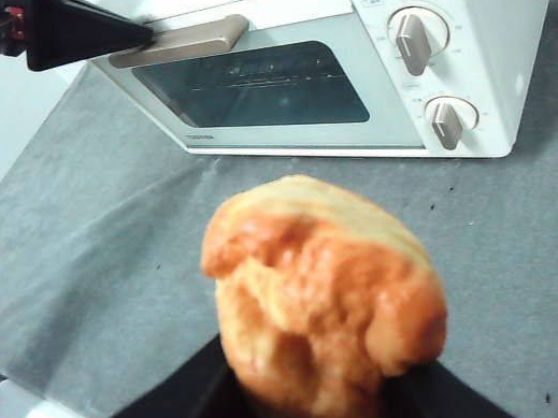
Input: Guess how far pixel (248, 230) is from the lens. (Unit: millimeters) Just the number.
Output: 85
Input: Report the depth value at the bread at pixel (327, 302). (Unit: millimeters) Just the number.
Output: 79
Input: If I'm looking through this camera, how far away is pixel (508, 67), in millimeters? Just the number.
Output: 321
